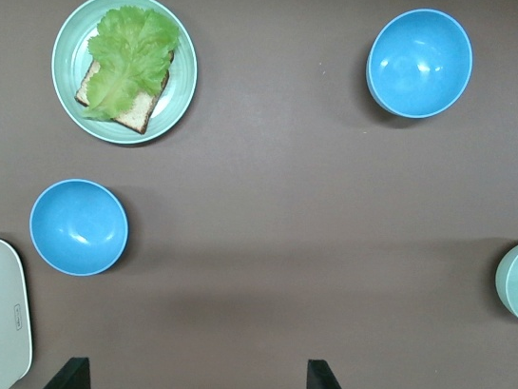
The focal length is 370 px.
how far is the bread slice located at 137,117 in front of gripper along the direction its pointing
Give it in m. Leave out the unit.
0.366
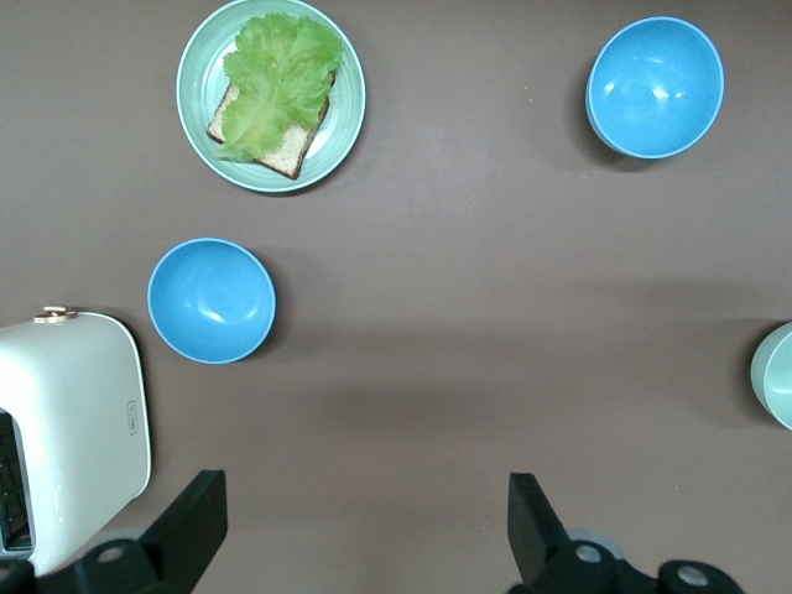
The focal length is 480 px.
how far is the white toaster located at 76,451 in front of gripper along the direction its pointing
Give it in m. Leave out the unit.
0.272
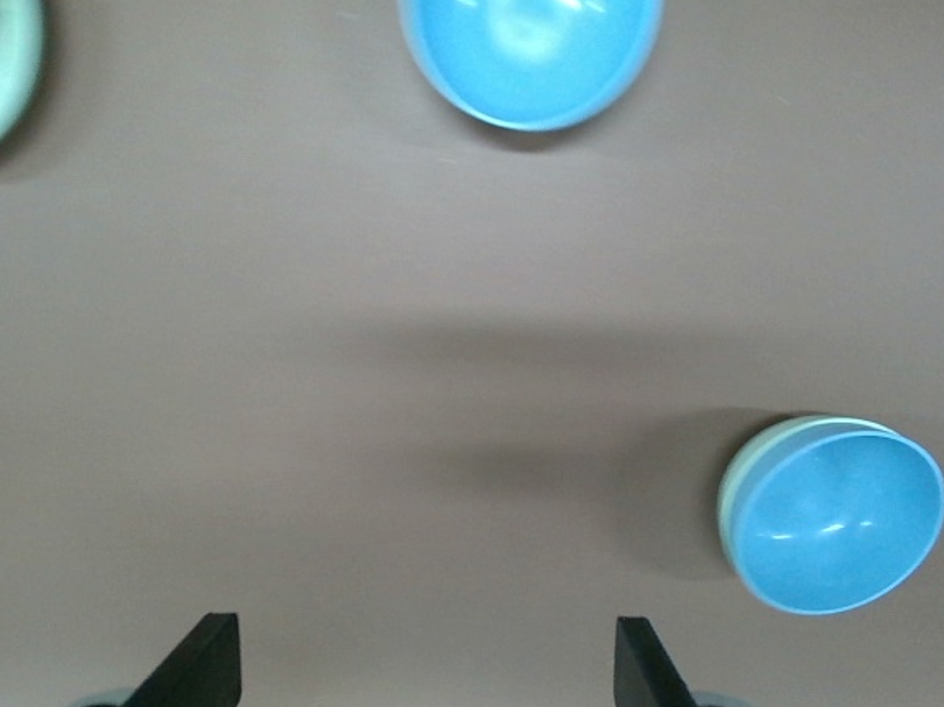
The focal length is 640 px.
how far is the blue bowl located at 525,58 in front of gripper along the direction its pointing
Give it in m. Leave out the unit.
0.245
